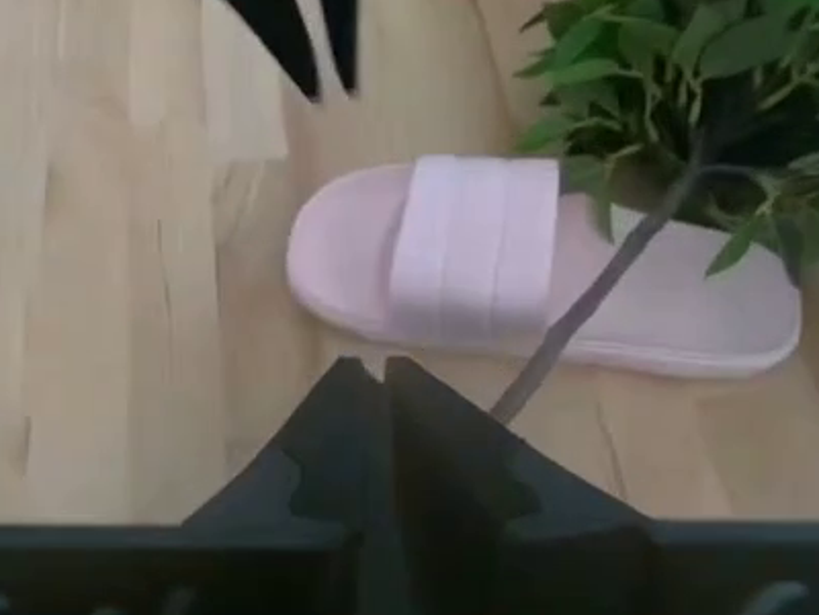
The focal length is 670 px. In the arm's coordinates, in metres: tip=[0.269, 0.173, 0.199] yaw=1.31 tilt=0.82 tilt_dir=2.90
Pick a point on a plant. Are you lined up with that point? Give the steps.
Plant: pixel (758, 78)
Going straight down, the gripper lands at: (351, 518)
Error right in the image ≈ 0.171 m
Error up in the image ≈ 0.161 m
Image right, in the arm's axes = (cos(yaw), sin(yaw)) = (cos(1.31), sin(1.31)) = (0.258, 0.966)
Image up, in the arm's axes = (-sin(yaw), cos(yaw)) = (-0.966, 0.258)
Move = error right × image right + error up × image up = 0.171 × (0.258, 0.966) + 0.161 × (-0.966, 0.258) = (-0.111, 0.207) m
Goal = tip + move = (0.269, 0.173) + (-0.111, 0.207) = (0.158, 0.380) m
Distance to move = √((-0.111)² + 0.207²) = 0.235 m
Lined up (within 0.02 m)? 0.235 ≥ 0.02, so no
